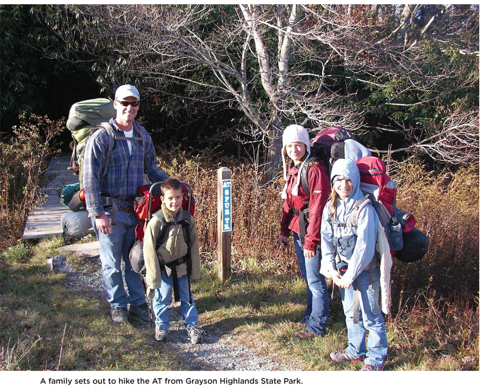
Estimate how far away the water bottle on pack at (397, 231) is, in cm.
286.5
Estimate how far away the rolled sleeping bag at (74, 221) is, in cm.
397.3
